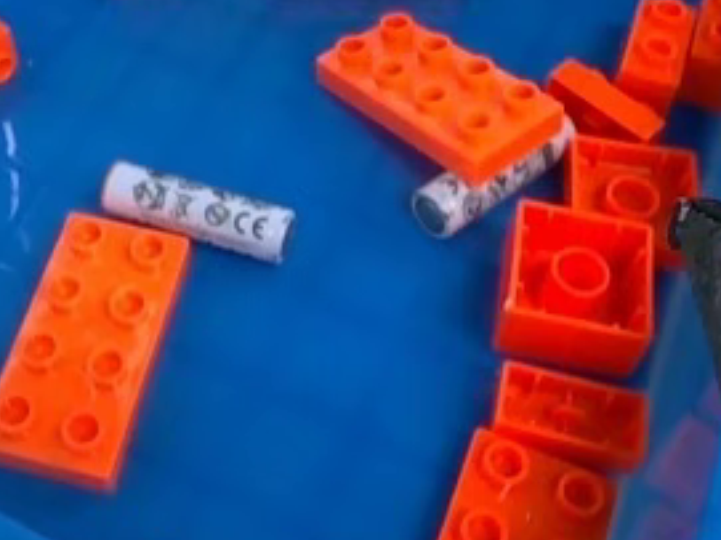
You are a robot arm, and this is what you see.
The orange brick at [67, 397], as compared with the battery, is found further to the left in the image.
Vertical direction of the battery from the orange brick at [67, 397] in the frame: up
